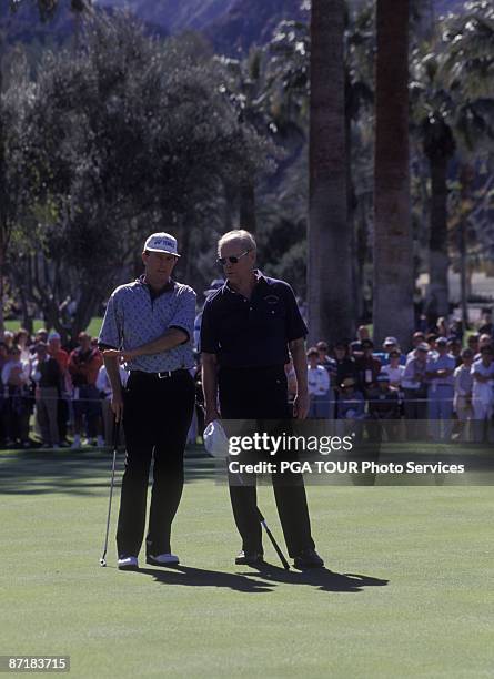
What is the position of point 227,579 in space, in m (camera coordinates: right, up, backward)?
(-0.11, -1.28, -8.91)

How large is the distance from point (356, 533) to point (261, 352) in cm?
227

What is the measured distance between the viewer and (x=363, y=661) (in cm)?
650

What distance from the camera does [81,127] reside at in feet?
137

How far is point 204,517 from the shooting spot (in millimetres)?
12375

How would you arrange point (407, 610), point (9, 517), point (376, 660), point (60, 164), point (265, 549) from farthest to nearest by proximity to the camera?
point (60, 164) > point (9, 517) > point (265, 549) > point (407, 610) > point (376, 660)

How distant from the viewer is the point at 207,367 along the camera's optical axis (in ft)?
31.2

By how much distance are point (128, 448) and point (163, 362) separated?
579mm

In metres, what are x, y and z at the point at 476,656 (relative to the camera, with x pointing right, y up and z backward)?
(0.90, -1.25, -6.59)

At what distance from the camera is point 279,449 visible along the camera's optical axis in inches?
371

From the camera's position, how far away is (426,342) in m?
27.7

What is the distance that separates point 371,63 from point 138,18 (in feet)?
23.9

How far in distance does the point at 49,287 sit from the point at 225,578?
53.1 m

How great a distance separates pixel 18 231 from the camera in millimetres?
42469

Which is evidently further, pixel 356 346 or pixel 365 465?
pixel 356 346

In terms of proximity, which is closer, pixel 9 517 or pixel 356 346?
pixel 9 517

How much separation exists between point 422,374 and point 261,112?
132 ft

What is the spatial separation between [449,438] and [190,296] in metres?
8.36

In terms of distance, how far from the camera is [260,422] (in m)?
9.40

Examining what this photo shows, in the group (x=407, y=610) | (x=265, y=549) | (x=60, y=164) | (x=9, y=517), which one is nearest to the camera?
(x=407, y=610)

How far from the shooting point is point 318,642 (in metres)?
6.91

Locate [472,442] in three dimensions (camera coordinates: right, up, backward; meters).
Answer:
(2.60, -1.19, -19.39)

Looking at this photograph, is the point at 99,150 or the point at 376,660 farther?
the point at 99,150
